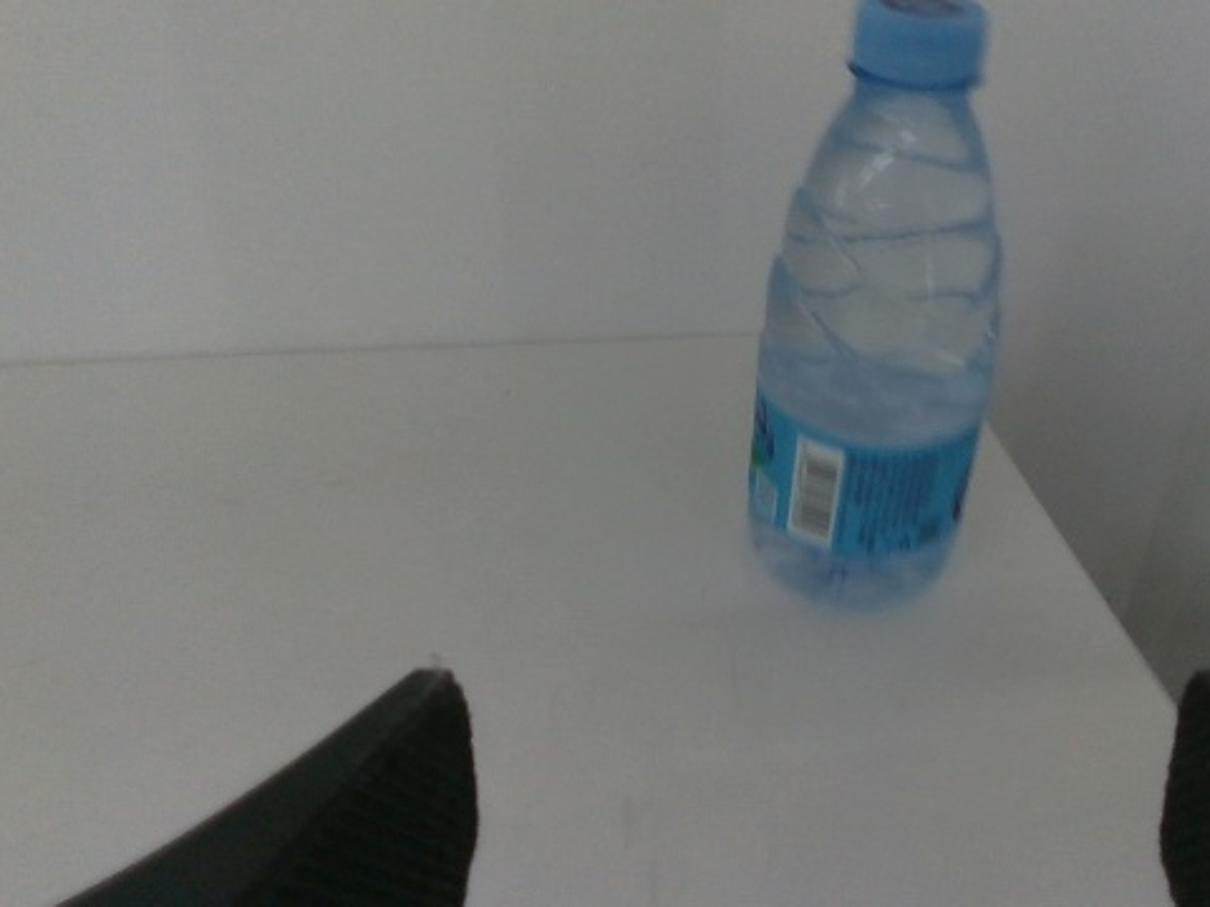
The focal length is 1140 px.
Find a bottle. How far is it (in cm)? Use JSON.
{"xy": [823, 502], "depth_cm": 30.8}
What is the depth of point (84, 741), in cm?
27.3
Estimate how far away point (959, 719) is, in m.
0.305
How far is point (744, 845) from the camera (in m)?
0.267
